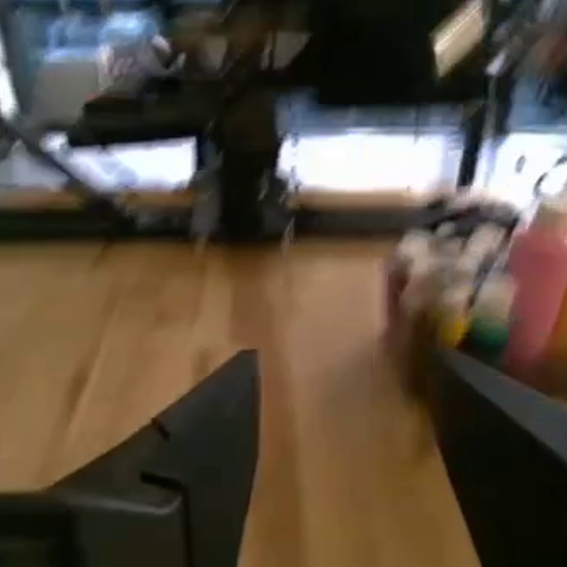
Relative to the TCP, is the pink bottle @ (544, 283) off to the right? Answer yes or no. Yes.
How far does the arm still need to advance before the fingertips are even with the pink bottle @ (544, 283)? 0.301 meters forward.
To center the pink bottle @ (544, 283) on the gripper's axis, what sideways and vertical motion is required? 0.176 meters right, 0.102 meters down.
